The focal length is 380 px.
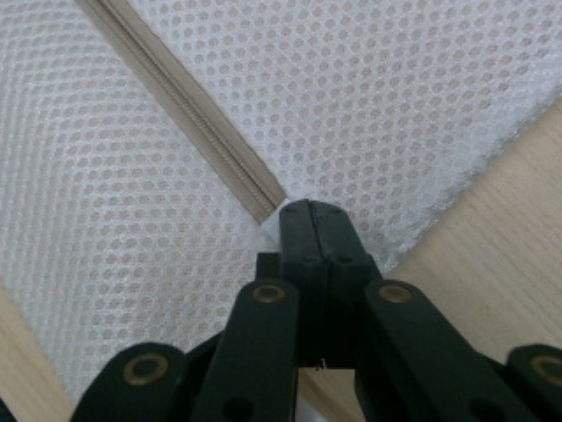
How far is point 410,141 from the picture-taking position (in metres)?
0.11

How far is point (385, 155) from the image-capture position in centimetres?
11.0

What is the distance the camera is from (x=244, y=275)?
0.10 m

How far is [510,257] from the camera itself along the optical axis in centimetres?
10.6

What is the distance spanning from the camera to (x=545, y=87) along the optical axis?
0.11m

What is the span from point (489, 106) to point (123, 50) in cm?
11.3

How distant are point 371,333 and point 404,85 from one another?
75mm

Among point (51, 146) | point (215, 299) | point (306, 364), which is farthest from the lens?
point (51, 146)

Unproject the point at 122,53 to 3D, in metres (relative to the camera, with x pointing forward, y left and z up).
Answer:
(0.122, 0.051, 0.051)

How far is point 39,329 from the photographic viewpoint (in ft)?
0.40

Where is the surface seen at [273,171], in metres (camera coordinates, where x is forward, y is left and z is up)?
(0.115, 0.002, 0.012)

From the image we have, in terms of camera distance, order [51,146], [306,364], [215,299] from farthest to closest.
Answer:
[51,146], [215,299], [306,364]

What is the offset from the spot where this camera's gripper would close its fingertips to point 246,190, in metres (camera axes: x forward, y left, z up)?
(0.003, 0.018, 0.013)

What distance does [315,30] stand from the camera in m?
0.12

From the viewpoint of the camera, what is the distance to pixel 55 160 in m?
0.12

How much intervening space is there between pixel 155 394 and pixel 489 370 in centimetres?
4.5

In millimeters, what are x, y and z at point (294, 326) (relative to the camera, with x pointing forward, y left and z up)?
(60, -2, -18)

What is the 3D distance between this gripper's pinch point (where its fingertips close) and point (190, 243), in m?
0.04

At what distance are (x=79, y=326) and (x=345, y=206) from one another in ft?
0.29

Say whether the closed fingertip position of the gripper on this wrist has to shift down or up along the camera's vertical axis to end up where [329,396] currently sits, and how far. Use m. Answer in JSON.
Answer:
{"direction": "down", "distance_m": 0.047}

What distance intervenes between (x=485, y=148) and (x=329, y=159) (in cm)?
4.4

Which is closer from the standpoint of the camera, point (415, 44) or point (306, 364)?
point (306, 364)

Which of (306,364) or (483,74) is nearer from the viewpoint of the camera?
(306,364)

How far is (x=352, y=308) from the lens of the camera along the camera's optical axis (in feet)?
0.24

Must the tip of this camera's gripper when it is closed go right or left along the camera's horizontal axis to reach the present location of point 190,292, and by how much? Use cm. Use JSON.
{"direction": "left", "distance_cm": 3.3}

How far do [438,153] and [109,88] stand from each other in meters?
0.10
